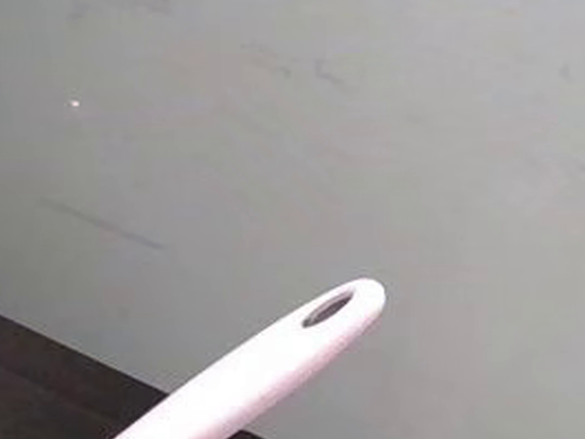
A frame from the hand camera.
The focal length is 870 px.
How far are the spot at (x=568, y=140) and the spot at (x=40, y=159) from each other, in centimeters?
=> 43.2
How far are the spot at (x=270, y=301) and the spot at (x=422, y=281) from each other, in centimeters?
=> 12.9
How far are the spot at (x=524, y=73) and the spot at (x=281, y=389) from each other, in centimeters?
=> 56.4
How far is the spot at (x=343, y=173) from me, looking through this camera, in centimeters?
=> 71.0
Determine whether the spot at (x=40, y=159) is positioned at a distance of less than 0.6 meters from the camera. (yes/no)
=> no
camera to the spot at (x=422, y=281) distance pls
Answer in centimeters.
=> 71.7
